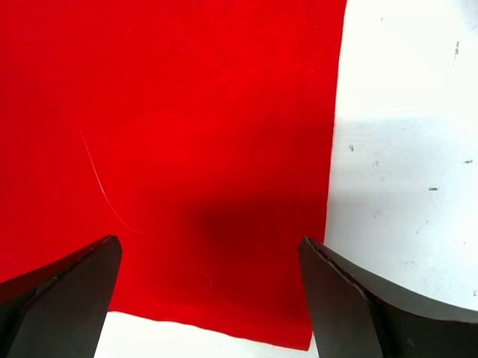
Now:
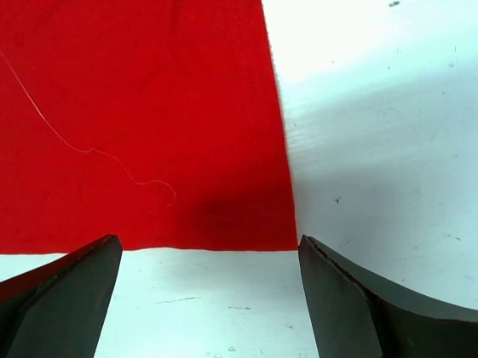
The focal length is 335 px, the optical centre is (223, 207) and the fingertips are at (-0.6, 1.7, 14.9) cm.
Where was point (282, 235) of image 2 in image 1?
[297, 331]
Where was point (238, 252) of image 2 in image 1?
[253, 342]
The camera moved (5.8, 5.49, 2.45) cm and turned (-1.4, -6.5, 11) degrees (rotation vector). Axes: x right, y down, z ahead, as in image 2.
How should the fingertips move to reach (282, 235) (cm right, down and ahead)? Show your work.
In image 1: (297, 331)
Lens distortion: small
With the camera's turn undone = (297, 331) rotated by (1.4, 6.5, -11) degrees = (360, 306)
Disparity in x = 360 − 282 = 78 px
Pixels from centre = 360 − 223 = 137 px
Depth = (focal length × move right − pixels from centre × move ahead) ÷ disparity = (335 × 5.8 − 137 × 2.45) ÷ 78 = (1943 − 335.65) ÷ 78 = 1607.35 ÷ 78 = 20.6 cm
Right of the camera = (x − centre x) × depth ÷ focal length = (282 − 223) × 20.6 ÷ 335 = 3.6 cm
Down from the camera = (y − centre y) × depth ÷ focal length = (235 − 207) × 20.6 ÷ 335 = 1.7 cm
Offset = (right, down, depth) − fingertips = (3.6, 1.7, 20.6) − (-0.6, 1.7, 14.9) = (4.2, 0.0, 5.7) cm
Would the fingertips close on that exact spot? no
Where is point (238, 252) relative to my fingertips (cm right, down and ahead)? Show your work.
In image 1: (253, 342)
Lens distortion: small
With the camera's turn undone = (253, 342) rotated by (1.4, 6.5, -11) degrees = (316, 323)
Disparity in x = 316 − 238 = 78 px
Pixels from centre = 316 − 223 = 93 px
Depth = (focal length × move right − pixels from centre × move ahead) ÷ disparity = (335 × 5.8 − 93 × 2.45) ÷ 78 = (1943 − 227.85) ÷ 78 = 1715.15 ÷ 78 = 22.0 cm
Right of the camera = (x − centre x) × depth ÷ focal length = (238 − 223) × 22.0 ÷ 335 = 1.0 cm
Down from the camera = (y − centre y) × depth ÷ focal length = (252 − 207) × 22.0 ÷ 335 = 3.0 cm
Offset = (right, down, depth) − fingertips = (1.0, 3.0, 22.0) − (-0.6, 1.7, 14.9) = (1.6, 1.3, 7.1) cm
Would the fingertips close on that exact spot? no
